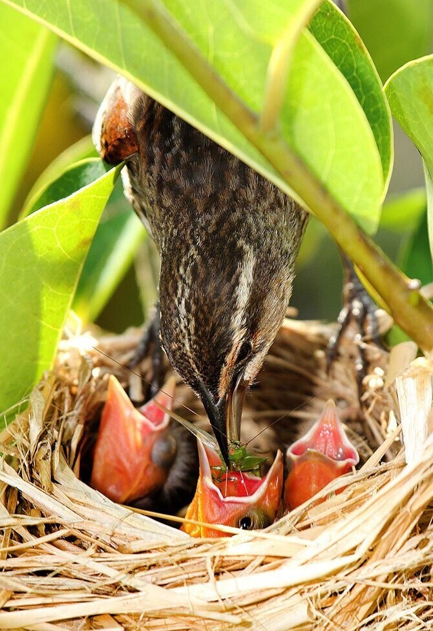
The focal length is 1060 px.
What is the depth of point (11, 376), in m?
0.233
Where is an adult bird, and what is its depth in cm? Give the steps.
Position in the image: (204, 248)
Edges: (121, 77), (227, 463)
Apparent size = √((227 - 121)² + (463 - 77)²) = 400 px
Real size ≈ 9.5 cm
Distance from the camera = focal length · real size / apparent size = 1060 · 9.5 / 400 = 25.2 cm
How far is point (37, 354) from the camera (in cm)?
23.5
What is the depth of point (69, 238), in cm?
21.8
